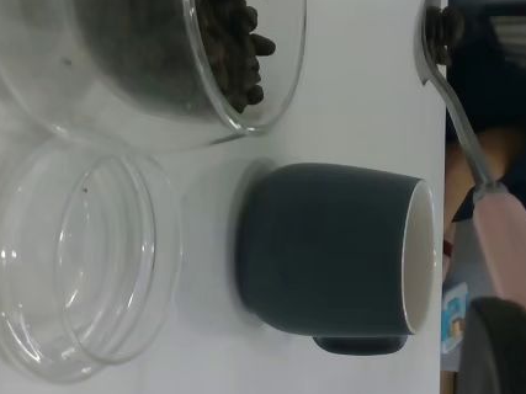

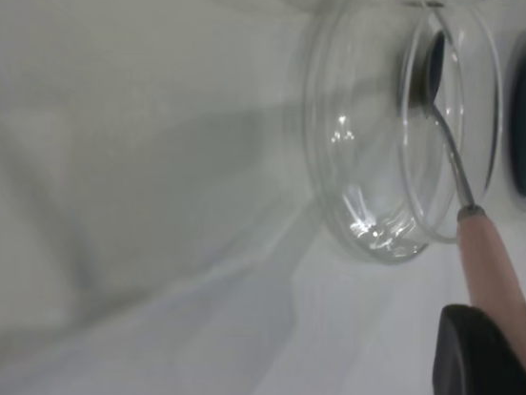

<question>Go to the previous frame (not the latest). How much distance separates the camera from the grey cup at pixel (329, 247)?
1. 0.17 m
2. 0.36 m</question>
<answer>2. 0.36 m</answer>
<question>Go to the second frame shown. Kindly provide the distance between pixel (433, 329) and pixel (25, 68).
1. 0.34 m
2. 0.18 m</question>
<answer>2. 0.18 m</answer>
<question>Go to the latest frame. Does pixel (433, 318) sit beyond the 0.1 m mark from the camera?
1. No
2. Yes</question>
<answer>2. Yes</answer>
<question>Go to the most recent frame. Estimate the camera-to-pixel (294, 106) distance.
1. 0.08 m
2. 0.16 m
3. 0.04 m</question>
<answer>2. 0.16 m</answer>
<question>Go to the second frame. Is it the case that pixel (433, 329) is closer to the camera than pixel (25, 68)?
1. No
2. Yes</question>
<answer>1. No</answer>
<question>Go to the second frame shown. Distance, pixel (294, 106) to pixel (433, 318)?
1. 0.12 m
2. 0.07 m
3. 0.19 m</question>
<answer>1. 0.12 m</answer>
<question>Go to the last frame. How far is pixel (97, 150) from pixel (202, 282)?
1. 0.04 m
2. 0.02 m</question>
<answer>1. 0.04 m</answer>
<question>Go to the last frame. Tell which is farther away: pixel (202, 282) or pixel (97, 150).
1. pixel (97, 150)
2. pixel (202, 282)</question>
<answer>2. pixel (202, 282)</answer>
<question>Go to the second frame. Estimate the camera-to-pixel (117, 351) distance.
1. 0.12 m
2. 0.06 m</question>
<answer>1. 0.12 m</answer>
